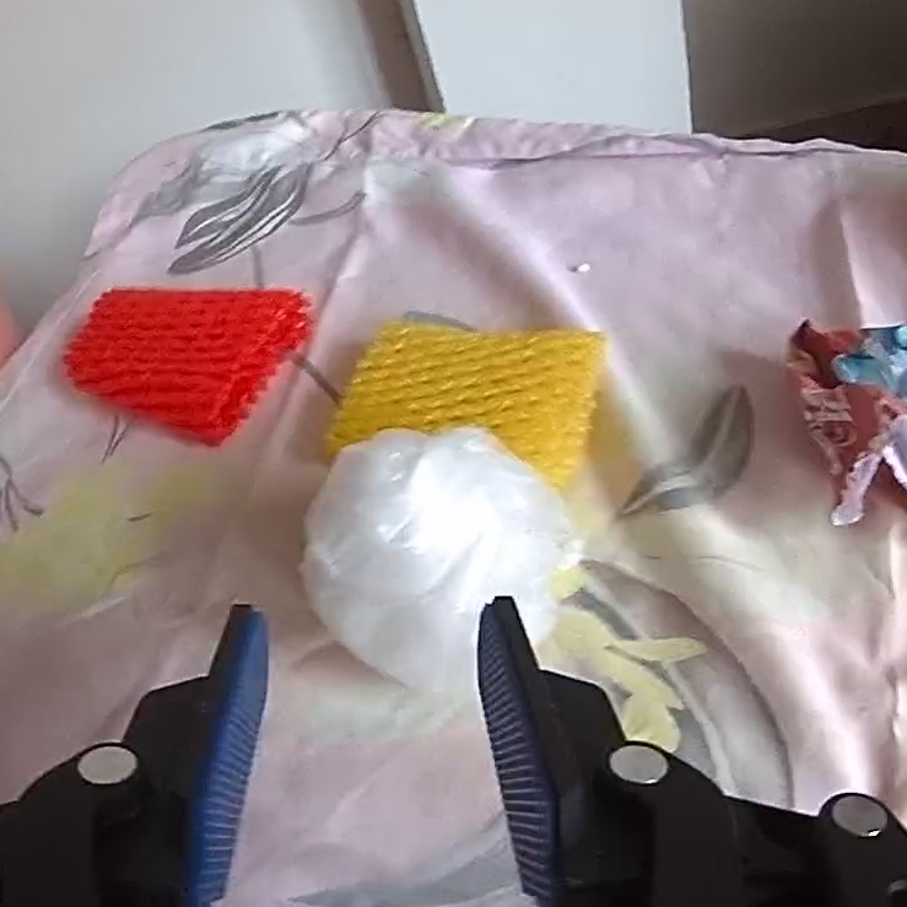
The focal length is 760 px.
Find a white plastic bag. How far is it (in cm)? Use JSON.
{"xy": [417, 525], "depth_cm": 14.9}
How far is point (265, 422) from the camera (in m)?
0.269
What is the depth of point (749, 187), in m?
0.263
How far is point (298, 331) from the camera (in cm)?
28.6
